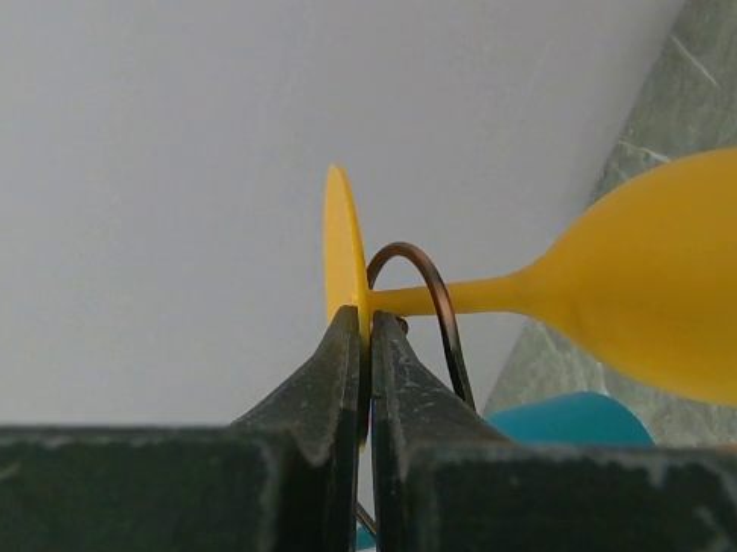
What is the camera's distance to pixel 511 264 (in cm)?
55.9

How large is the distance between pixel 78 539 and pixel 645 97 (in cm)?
54.0

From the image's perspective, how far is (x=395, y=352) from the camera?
10.9cm

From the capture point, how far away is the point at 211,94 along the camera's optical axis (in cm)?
37.5

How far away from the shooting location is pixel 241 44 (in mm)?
363

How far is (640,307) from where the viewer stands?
0.496 ft

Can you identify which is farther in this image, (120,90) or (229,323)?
(229,323)

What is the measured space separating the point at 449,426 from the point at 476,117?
0.41 metres

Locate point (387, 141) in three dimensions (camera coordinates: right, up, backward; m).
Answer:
(0.014, 0.100, -0.439)

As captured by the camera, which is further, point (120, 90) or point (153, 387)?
point (153, 387)

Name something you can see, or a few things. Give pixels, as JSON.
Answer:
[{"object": "yellow wine glass", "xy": [725, 287]}, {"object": "wine glass rack", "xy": [414, 264]}]

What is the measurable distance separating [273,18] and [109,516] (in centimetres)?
37.2

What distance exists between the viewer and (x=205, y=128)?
1.270 feet

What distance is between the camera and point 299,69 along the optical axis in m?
0.38

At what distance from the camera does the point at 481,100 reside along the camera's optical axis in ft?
1.46

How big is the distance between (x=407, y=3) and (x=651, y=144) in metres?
0.24

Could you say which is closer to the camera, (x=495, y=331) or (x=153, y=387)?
(x=153, y=387)

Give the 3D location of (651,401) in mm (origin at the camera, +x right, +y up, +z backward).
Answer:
(225, -99, -474)
